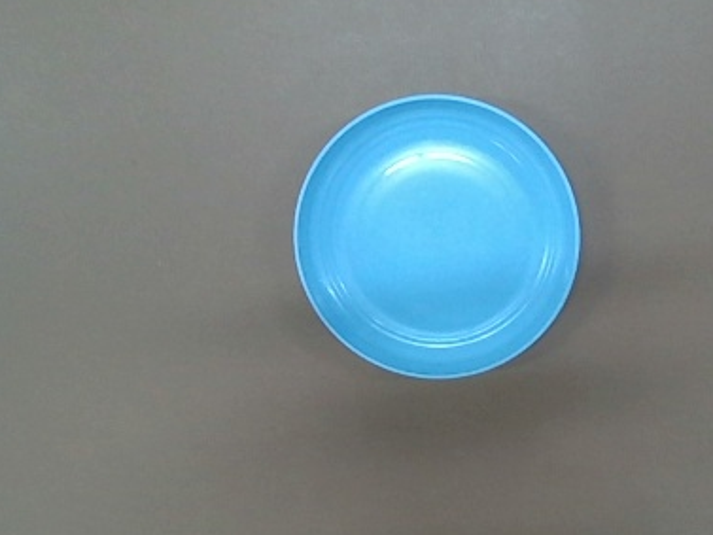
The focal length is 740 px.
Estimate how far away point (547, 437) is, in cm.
55.8
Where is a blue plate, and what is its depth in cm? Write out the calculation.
Position in the image: (435, 212)
Edge pixels: (295, 236), (579, 236)
Span in the image = 579 - 295 = 284 px
Physical span ≈ 19.5 cm
Depth = focal length × physical span / span in the image = 740 × 19.5 / 284 = 50.8 cm
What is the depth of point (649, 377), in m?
0.55
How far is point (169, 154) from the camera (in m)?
0.52
